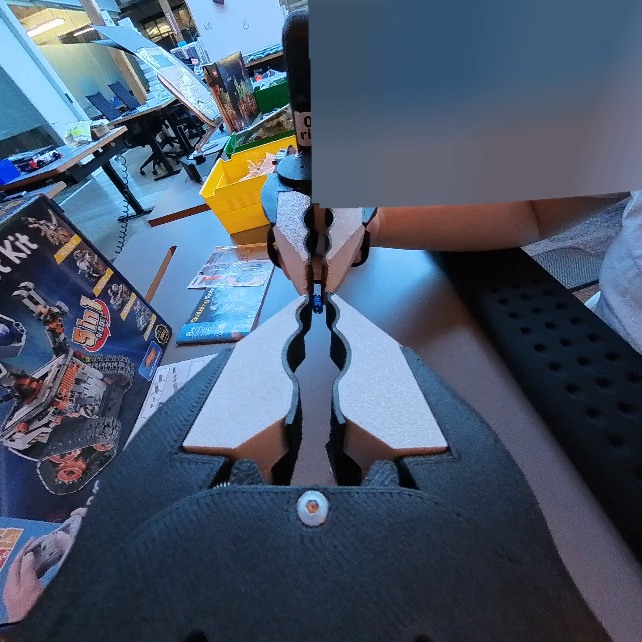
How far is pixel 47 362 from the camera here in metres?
0.249

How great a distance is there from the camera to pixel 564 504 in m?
0.198

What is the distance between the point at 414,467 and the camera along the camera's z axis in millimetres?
60

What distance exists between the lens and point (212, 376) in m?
0.085

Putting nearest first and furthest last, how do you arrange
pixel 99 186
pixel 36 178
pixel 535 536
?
pixel 535 536, pixel 36 178, pixel 99 186

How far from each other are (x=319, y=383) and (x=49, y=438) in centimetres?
25.3

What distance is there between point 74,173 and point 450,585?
282.3cm

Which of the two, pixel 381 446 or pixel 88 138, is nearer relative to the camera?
pixel 381 446

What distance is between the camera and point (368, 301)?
14.85 inches

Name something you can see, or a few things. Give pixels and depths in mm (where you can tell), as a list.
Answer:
- yellow bin (236, 205): 558 mm
- grey table (410, 295): 368 mm
- small blue pin (316, 303)
- blue robot kit box (69, 330): 273 mm

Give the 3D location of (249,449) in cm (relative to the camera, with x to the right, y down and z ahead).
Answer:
(-1.7, 3.1, 6.5)

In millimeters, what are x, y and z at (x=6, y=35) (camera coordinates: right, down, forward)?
(-4824, -4373, 4132)

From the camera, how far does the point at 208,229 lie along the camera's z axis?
663mm

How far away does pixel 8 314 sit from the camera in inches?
8.94

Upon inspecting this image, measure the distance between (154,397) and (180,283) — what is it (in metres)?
0.253

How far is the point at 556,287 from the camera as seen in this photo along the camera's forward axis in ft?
0.966

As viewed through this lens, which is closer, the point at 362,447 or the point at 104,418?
the point at 362,447

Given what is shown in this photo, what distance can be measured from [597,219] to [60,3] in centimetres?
872.4
